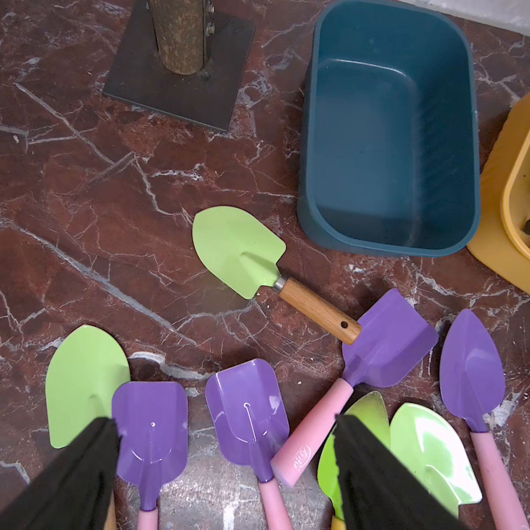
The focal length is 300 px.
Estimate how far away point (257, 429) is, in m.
0.274
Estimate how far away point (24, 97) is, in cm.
32.6
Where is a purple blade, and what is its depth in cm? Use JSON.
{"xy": [471, 363], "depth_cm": 30.8}
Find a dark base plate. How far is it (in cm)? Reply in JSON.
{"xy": [197, 98], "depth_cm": 33.8}
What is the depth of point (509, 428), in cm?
30.8
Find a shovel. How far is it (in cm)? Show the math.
Pixel: (241, 391)
Edges: (225, 457), (282, 441)
Span in pixels = sqrt((282 - 225)^2 + (457 - 441)^2) = 59 px
True span: about 5.4 cm
Depth = focal length * true span / span in pixels = 300 * 5.4 / 59 = 27.5 cm
